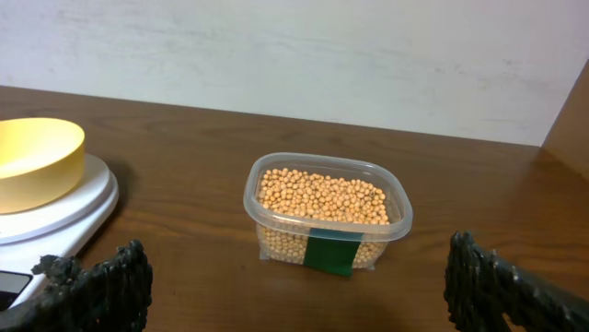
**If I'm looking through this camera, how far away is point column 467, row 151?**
Around 57.8 centimetres.

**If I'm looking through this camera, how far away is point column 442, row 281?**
Around 29.8 centimetres.

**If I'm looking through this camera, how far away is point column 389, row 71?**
Around 57.1 centimetres.

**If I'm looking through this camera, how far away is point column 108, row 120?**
Around 52.9 centimetres.

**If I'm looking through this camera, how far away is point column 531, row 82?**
Around 58.0 centimetres.

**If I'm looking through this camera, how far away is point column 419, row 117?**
Around 61.9 centimetres.

